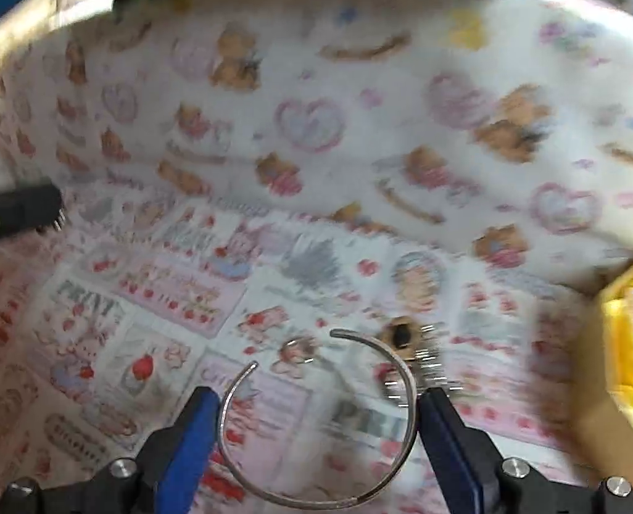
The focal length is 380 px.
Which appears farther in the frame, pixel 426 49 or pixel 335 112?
pixel 335 112

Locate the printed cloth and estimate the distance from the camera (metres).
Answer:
(174, 311), 0.180 metres

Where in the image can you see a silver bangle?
(316, 422)

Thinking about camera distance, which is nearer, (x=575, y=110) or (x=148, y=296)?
(x=575, y=110)

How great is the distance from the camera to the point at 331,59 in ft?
0.50

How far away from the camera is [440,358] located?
15.9 cm

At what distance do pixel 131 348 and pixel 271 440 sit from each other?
8.3 cm

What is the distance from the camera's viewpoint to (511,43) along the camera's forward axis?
11.5cm

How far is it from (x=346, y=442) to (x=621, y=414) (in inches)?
4.38

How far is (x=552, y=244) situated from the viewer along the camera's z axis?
0.559 ft

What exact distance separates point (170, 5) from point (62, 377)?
0.642ft

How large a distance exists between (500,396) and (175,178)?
0.24m

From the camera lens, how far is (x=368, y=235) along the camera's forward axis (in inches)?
8.29

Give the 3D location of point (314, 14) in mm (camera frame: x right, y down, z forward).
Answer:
(-1, -104, 138)

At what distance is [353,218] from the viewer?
0.22 m

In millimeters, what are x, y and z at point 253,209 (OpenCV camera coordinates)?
(-39, -30, 231)

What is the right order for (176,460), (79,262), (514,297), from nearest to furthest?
(176,460), (514,297), (79,262)

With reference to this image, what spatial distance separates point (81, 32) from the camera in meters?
0.18

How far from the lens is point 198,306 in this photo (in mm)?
183
